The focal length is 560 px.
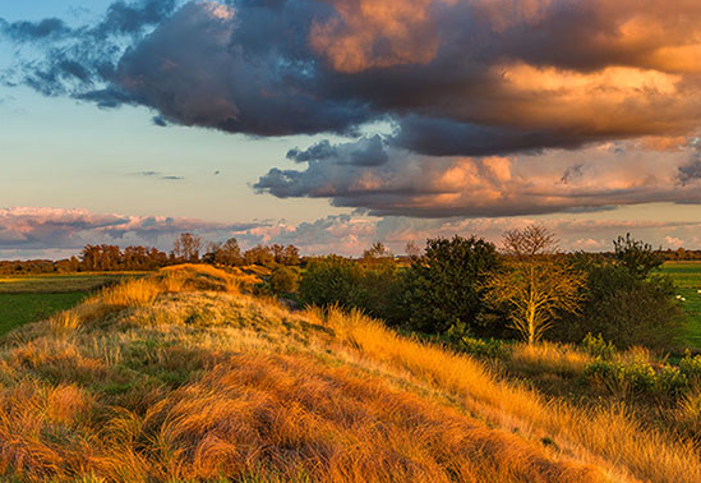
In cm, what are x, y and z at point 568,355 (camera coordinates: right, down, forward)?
(811, 427, 2059)

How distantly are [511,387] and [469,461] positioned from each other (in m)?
8.82

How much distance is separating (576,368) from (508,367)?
2293 mm

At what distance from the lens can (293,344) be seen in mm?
16130

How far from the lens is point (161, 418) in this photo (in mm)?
6990

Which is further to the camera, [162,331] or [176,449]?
[162,331]

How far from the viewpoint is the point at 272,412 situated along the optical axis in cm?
734

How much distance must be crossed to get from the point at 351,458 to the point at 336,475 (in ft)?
1.59

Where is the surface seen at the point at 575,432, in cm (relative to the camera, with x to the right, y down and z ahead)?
(447, 381, 1101)

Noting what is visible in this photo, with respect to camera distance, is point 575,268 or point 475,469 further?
point 575,268

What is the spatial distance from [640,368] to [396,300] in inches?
1208

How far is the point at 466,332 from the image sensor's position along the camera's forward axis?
1417 inches

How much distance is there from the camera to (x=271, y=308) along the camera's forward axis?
1045 inches

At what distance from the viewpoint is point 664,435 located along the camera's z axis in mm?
11247

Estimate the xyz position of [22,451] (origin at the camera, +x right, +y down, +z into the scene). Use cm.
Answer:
(-342, 220, 588)

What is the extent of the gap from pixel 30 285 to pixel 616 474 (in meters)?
81.2

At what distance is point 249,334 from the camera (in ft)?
54.9

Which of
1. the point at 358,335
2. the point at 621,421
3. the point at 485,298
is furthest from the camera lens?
the point at 485,298

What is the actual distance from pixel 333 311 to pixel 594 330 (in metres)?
17.5

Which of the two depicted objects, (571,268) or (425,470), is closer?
(425,470)

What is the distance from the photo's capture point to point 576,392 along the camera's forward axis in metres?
16.4

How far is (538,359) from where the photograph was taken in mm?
20246

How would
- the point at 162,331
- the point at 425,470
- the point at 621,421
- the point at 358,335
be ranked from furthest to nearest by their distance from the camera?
the point at 358,335
the point at 162,331
the point at 621,421
the point at 425,470
